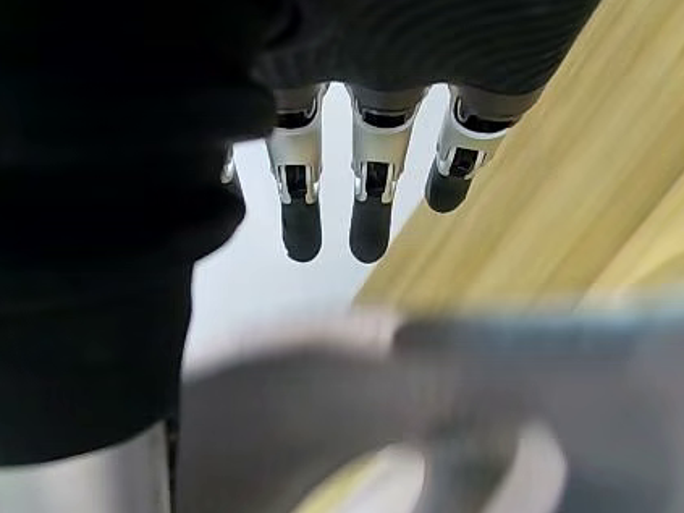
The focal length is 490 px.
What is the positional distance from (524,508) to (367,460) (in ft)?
0.110

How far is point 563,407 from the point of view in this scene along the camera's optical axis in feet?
0.324

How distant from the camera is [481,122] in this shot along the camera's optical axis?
0.345 ft

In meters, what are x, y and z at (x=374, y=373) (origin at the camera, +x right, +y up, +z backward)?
(0.007, -0.024, -0.100)

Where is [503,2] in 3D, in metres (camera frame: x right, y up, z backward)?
(0.020, 0.031, -0.062)

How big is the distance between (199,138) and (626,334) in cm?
9.1

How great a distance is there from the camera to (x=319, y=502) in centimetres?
15.7

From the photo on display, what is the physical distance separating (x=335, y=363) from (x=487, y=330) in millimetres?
34

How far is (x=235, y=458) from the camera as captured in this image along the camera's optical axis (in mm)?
98

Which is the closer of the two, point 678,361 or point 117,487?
point 117,487

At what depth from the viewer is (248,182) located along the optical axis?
0.317 meters

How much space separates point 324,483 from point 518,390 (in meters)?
0.046

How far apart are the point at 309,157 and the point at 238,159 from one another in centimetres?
20.2

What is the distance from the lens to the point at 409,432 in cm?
10.8

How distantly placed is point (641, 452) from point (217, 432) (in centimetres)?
8.1

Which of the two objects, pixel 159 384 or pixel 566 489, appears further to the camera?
pixel 566 489

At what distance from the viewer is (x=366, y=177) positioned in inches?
5.32

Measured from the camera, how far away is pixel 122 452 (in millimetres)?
59

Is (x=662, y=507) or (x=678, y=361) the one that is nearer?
(x=662, y=507)

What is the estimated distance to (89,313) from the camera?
0.169 ft

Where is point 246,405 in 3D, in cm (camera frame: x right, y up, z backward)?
(-1.9, -3.0, -9.7)
